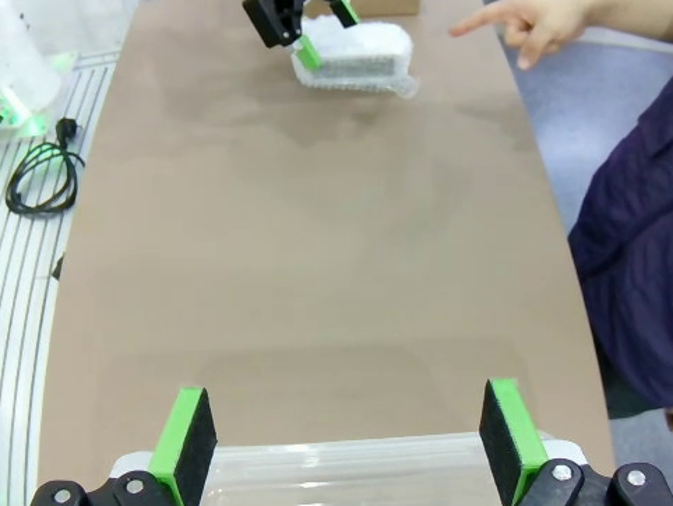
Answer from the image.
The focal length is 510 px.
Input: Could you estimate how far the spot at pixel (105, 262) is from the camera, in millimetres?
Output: 555 millimetres
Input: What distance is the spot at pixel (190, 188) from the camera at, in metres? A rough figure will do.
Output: 0.60 metres
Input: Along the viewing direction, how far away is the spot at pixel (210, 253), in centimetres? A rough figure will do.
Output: 56 centimetres
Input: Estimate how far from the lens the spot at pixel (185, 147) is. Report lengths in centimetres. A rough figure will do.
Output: 63 centimetres
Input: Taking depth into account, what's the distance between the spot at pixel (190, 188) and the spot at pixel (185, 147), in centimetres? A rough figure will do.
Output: 7 centimetres
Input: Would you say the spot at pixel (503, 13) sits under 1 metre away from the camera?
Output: yes
